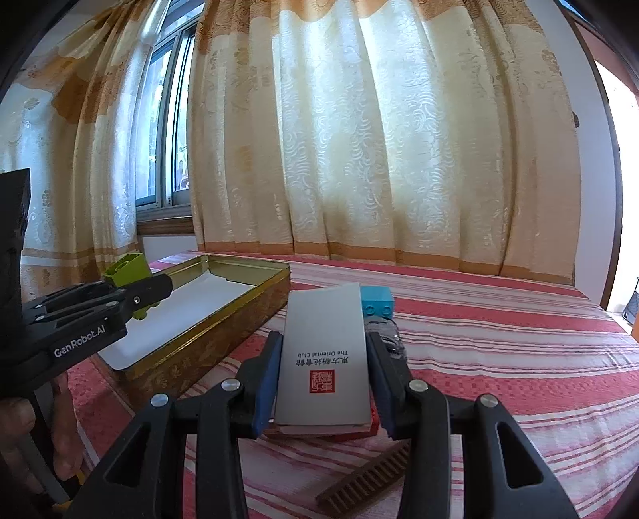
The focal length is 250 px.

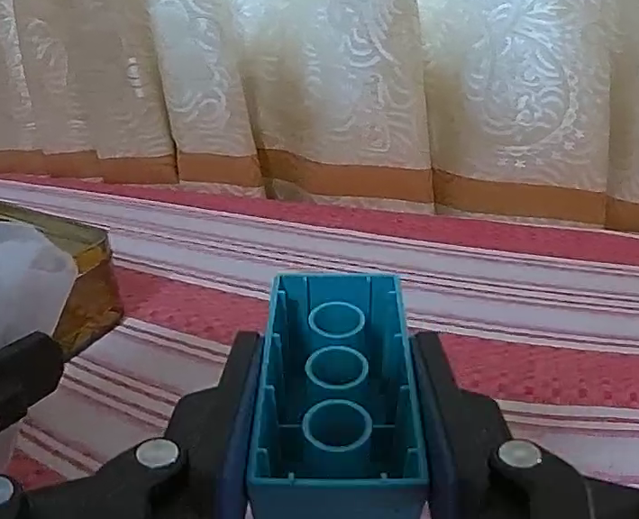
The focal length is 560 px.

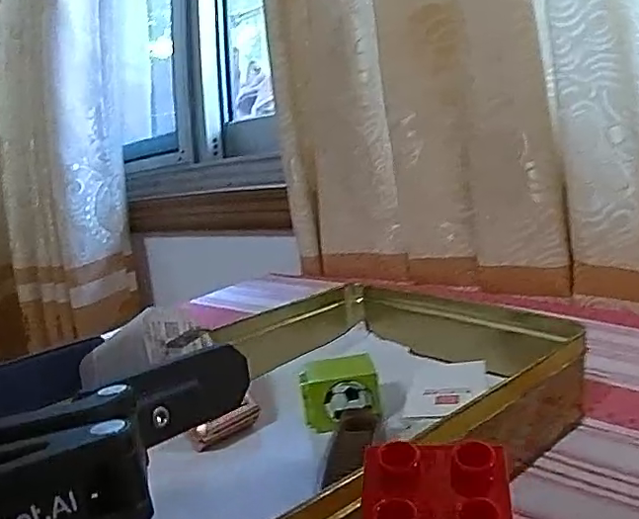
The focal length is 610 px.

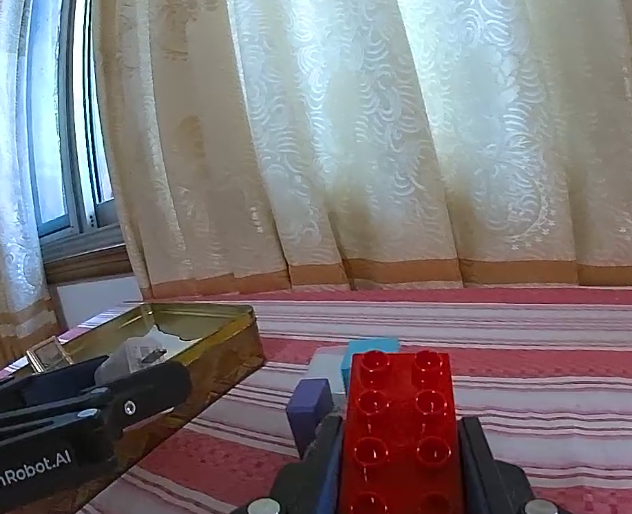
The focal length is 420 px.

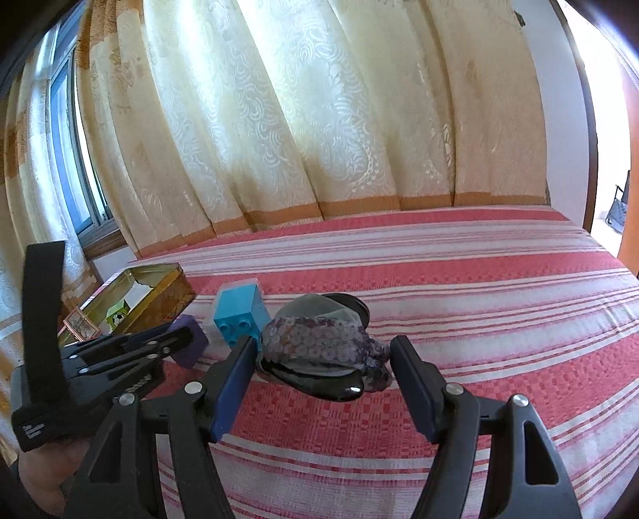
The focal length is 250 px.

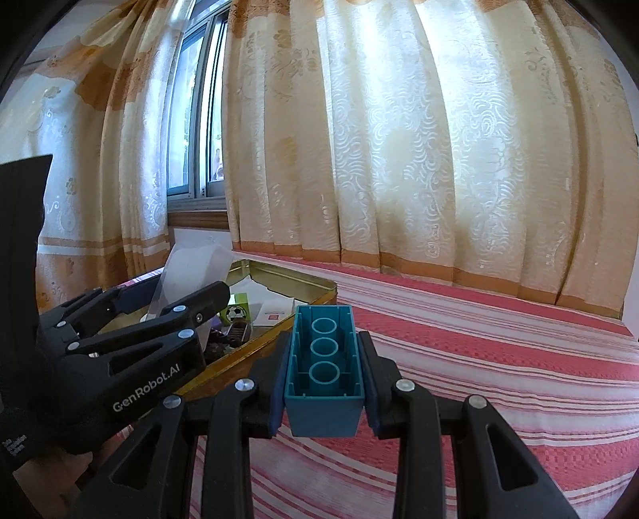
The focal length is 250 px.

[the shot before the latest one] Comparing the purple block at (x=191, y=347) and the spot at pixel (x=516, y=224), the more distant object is the spot at pixel (x=516, y=224).
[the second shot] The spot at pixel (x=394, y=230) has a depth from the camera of forty-four centimetres.
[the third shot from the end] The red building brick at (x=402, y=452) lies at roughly ten centimetres from the camera.
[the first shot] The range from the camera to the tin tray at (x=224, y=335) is twenty-three centimetres.
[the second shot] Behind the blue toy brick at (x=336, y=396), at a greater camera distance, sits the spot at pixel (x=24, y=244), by four centimetres.
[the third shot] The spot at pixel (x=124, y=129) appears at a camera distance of one hundred two centimetres.
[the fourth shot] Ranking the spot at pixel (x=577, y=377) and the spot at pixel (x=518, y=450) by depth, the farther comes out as the spot at pixel (x=577, y=377).
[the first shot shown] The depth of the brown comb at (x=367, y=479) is ten centimetres.
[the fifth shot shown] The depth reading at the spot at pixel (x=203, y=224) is fifty-one centimetres.
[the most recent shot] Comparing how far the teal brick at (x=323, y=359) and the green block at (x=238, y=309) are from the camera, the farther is the green block.
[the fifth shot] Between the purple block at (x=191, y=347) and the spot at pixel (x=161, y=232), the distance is forty-nine centimetres.
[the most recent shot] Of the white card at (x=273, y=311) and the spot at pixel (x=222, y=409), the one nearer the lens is the spot at pixel (x=222, y=409).
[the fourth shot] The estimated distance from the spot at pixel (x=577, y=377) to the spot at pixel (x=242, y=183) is fifty centimetres.
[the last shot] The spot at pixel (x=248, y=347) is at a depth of twenty centimetres.
